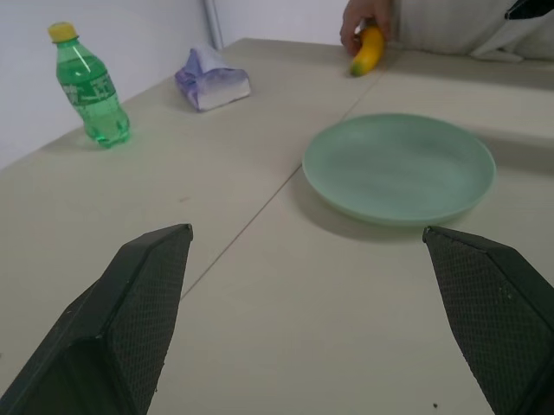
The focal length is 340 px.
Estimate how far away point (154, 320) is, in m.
0.074
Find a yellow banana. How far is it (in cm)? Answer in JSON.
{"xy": [368, 50], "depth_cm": 60.6}
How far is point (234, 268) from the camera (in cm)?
32.3
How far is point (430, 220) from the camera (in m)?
0.312
